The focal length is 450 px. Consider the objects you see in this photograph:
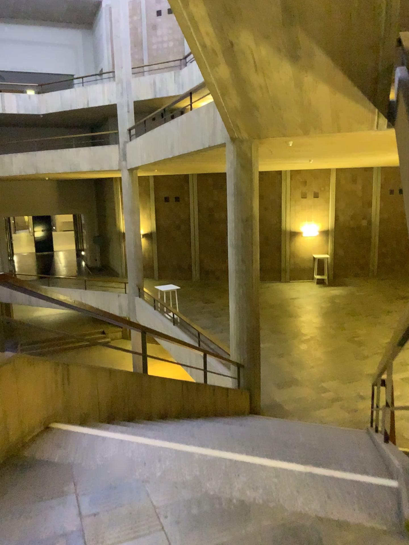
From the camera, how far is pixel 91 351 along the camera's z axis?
3309 millimetres

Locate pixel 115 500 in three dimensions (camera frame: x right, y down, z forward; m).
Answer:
(-0.39, 1.04, 2.01)

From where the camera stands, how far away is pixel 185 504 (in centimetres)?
197

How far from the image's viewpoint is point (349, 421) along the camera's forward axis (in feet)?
14.8

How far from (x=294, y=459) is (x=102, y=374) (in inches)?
63.0

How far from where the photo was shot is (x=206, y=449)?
241 cm

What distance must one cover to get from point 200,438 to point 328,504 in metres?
1.01

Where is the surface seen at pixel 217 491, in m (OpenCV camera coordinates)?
(0.06, 1.02, 2.05)

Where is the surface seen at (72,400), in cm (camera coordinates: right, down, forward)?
(-86, 87, 296)

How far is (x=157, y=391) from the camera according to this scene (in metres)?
4.25

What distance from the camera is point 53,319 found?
2.91 m

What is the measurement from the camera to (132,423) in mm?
3225

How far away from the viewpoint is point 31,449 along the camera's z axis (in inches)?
96.0

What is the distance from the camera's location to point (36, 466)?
2285 millimetres
